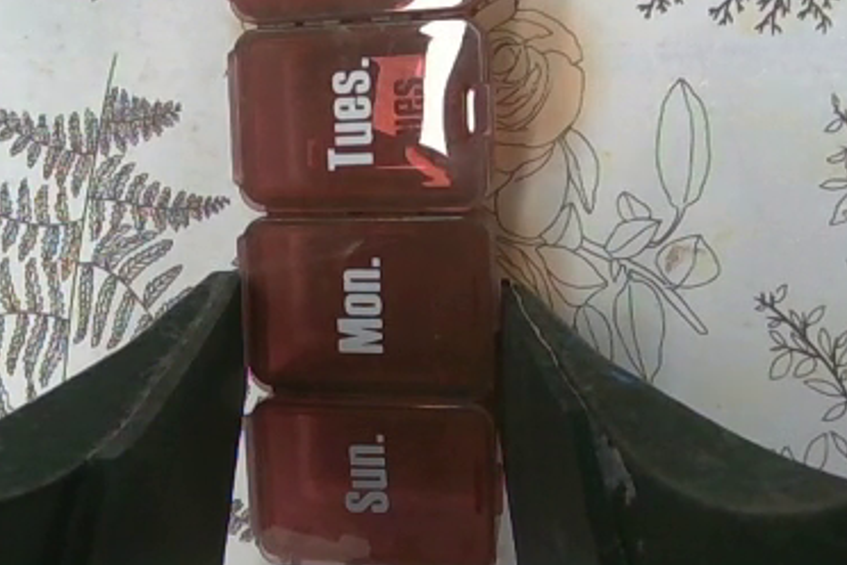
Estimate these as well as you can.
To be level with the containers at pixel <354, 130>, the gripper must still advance 0.9 cm.
